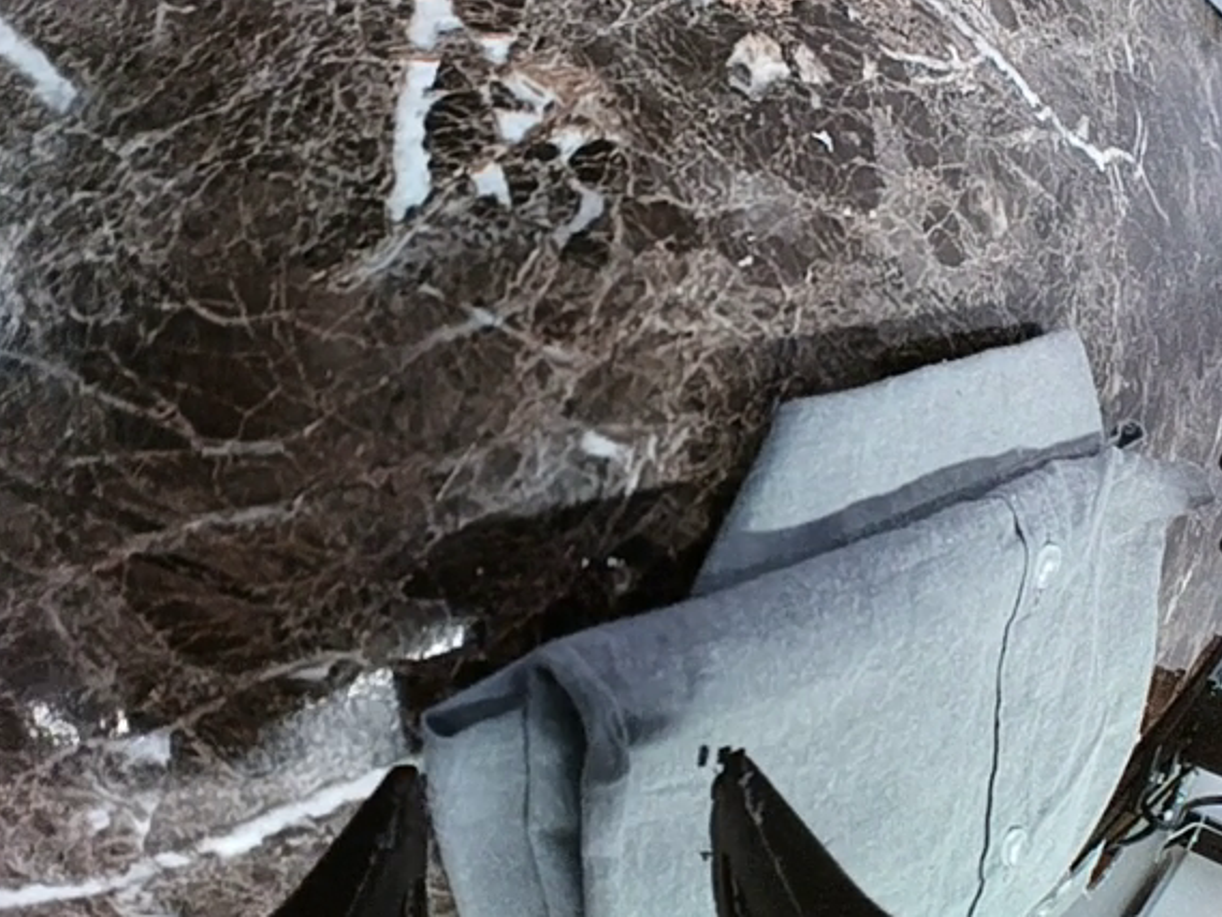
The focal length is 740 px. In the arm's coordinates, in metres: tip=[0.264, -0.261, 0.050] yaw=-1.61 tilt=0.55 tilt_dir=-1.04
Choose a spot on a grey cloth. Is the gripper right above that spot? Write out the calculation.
Grey cloth: pixel (933, 679)
Spot straight below the gripper: (520, 736)
Offset right in the picture ≈ 0.089 m
Offset up in the picture ≈ -0.012 m (measured in the arm's xy plane; from this camera angle, the point appears above the landing spot)
Picture right, in the arm's axes = (cos(yaw), sin(yaw)) = (cos(-1.61), sin(-1.61)) = (-0.039, -0.999)
Picture up, in the arm's axes = (-sin(yaw), cos(yaw)) = (0.999, -0.039)
Move = offset right * picture right + offset up * picture up = 0.089 * (-0.039, -0.999) + (-0.012) * (0.999, -0.039) = (-0.015, -0.088) m
New position = tip + move = (0.264, -0.261) + (-0.015, -0.088) = (0.249, -0.349) m
Length of the move = sqrt((-0.015)^2 + (-0.088)^2) = 0.089 m
Lined up (within 0.02 m)? 0.089 >= 0.02, so no
